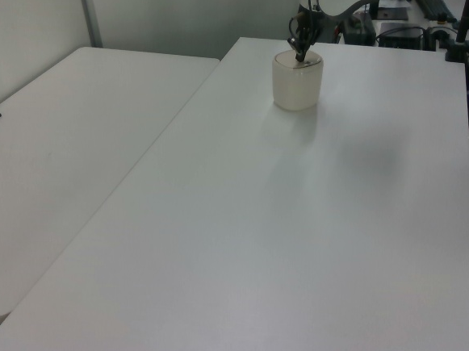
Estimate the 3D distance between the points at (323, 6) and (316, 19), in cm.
16.0
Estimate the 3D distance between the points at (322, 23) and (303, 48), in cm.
9.6
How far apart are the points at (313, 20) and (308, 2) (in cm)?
5.5
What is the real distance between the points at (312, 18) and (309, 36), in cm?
6.7
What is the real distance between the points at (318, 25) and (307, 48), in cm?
10.2
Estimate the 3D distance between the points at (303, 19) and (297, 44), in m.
0.068
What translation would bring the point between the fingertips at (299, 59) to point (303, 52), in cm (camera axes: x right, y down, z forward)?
0.5, -1.0, -3.4
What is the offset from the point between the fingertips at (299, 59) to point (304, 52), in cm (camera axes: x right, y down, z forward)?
0.7, -1.2, -3.4
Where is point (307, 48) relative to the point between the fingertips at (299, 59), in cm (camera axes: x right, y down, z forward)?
1.3, -2.0, -3.8
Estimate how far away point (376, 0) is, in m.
1.017
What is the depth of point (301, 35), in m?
1.279
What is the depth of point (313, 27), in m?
1.254
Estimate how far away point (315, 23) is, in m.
1.245
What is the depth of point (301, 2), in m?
1.219
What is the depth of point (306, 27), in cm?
125.9
